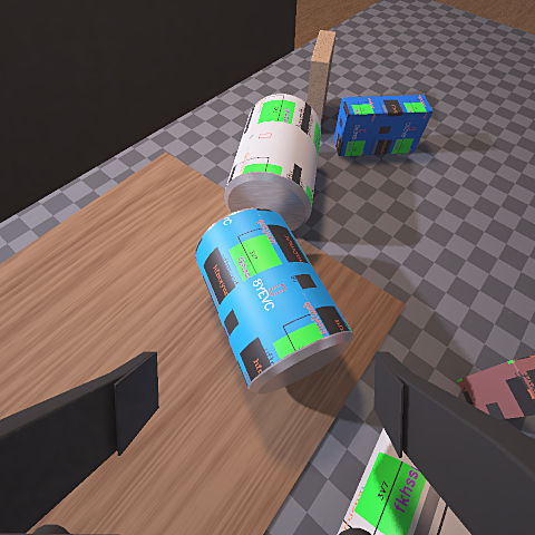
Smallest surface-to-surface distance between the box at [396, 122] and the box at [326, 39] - 1.9 cm
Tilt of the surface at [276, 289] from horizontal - 1 degree
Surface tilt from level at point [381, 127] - 90 degrees
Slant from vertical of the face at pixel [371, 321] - 90 degrees
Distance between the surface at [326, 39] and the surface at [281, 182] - 20.3 cm
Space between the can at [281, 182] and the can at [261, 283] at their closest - 1.4 cm
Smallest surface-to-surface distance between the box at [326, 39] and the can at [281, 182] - 4.8 cm
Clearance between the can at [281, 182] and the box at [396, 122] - 2.9 cm
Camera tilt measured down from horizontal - 60 degrees
